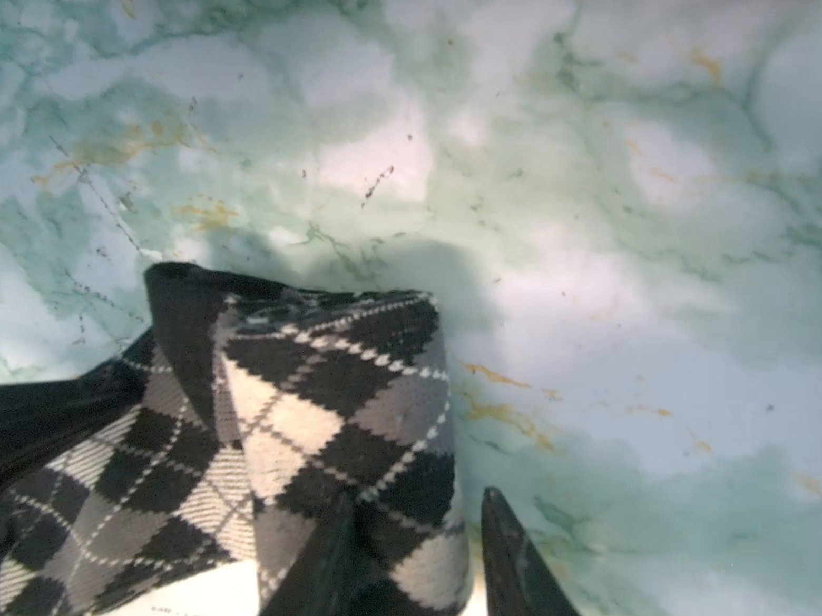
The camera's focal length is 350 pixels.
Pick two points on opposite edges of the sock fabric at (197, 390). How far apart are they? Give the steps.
Actual size ≈ 9.6 cm
Endpoints: (195, 573), (200, 268)
Size in the image = √((200 − 195)² + (573 − 268)²) = 305 px
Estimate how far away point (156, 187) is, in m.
0.129
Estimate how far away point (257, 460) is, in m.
0.093
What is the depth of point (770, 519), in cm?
9.0
